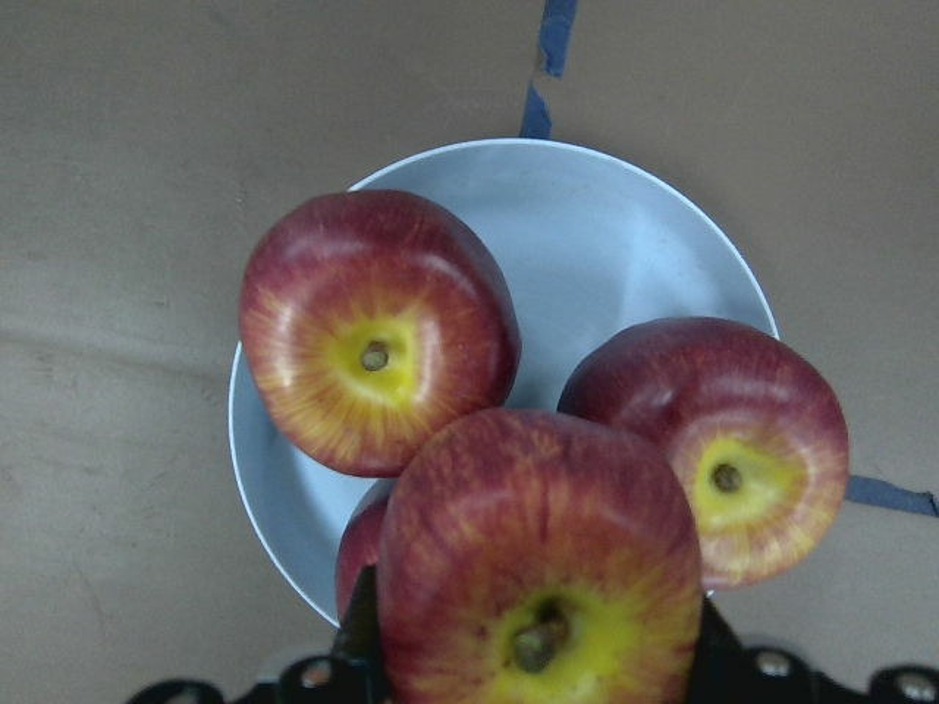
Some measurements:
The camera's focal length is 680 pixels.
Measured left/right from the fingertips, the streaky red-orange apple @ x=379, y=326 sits 3.5 cm left.
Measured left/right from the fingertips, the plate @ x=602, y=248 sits 3.0 cm right.
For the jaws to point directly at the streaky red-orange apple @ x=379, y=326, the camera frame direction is up.
